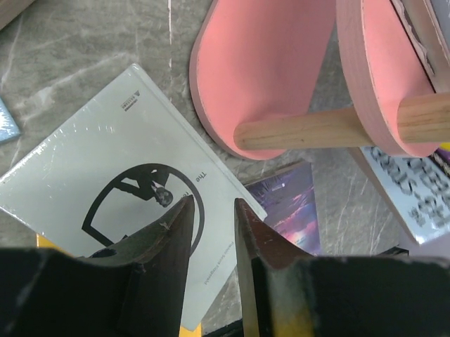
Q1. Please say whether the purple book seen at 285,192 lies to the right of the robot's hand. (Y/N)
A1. Y

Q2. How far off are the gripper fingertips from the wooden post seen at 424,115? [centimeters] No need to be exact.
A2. Roughly 13 centimeters

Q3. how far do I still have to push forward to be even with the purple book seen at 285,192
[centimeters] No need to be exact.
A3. Roughly 13 centimeters

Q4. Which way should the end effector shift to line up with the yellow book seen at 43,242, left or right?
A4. Left

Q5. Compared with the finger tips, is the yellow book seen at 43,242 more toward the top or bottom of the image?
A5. Bottom

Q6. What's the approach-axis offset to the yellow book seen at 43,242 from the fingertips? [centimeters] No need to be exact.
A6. Roughly 1 centimeter

